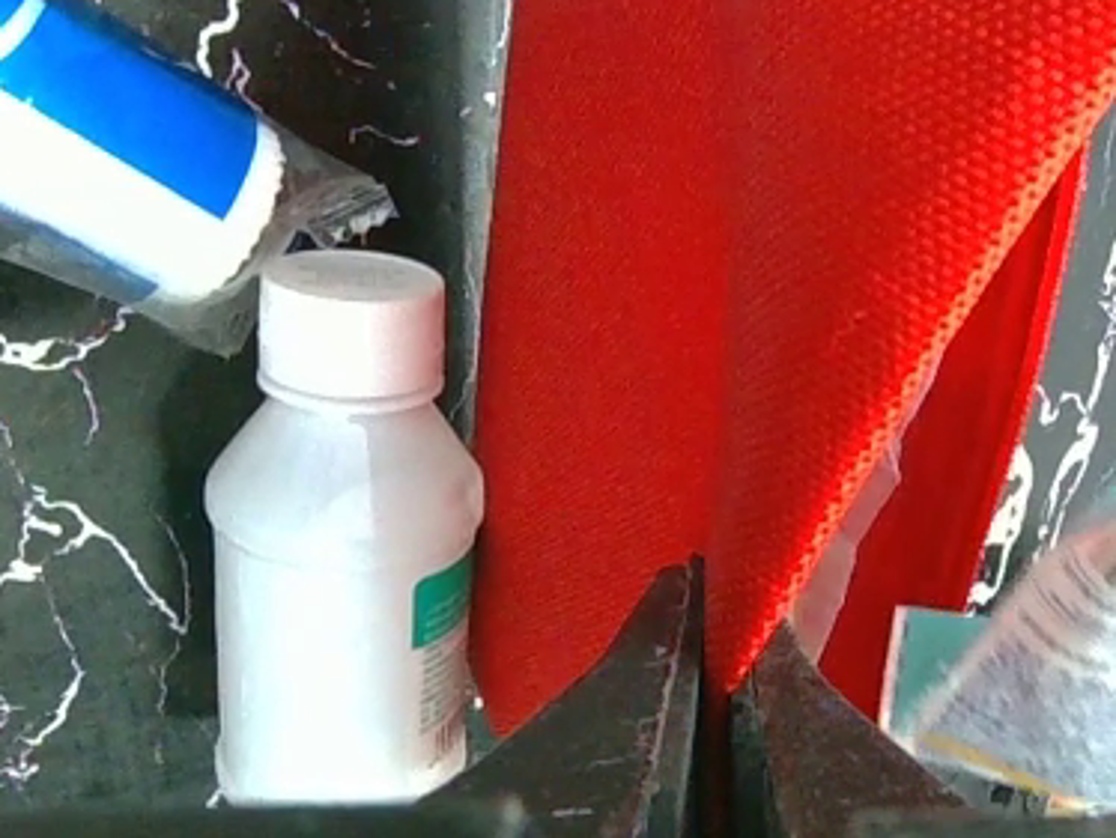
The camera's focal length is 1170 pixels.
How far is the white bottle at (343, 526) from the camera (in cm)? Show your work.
Physical span ≈ 4.1 cm
Edge pixels: (216, 529), (479, 524)
Span in pixels = √((479 − 216)² + (529 − 524)²) = 263 px
Depth = focal length × physical span / span in pixels = 1170 × 4.1 / 263 = 18.2 cm
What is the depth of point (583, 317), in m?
0.15
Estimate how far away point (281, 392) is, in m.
0.18
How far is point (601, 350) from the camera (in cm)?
14.8
